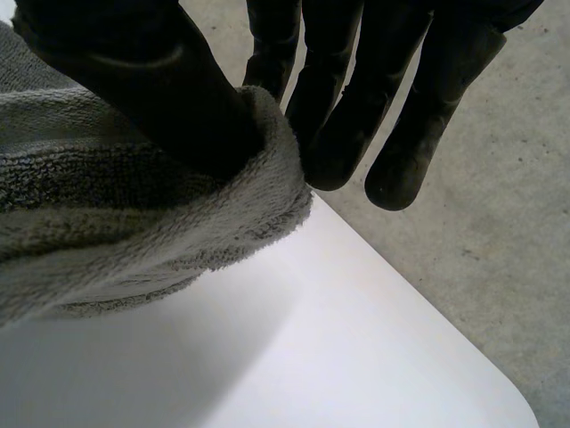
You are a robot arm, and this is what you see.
How far does the point at (549, 366) lie from the point of view of this shot?
[A] 0.332 m
[B] 0.196 m
[C] 0.116 m
[D] 0.560 m
D
From the camera's point of view, is the point at (300, 277) more than 0.7 m away?
[A] No
[B] Yes
A
From where this photo was taken, how far away is the point at (473, 147)?
[A] 2.479 m
[B] 0.547 m
[C] 1.164 m
B
In this picture, how far from the camera is the point at (313, 286)?
[A] 0.450 m
[B] 0.978 m
A
What is the distance between the camera and the point at (406, 350)?
[A] 0.857 m
[B] 0.468 m
[C] 1.569 m
B
Guess how far the point at (456, 201) is from the lens.
[A] 0.570 m
[B] 0.847 m
A
Estimate how far from the lens the point at (467, 333) is.
[A] 0.403 m
[B] 0.600 m
B
Could you work out the distance between the point at (473, 147) and the point at (300, 277)?
[A] 0.347 m
[B] 0.577 m
A
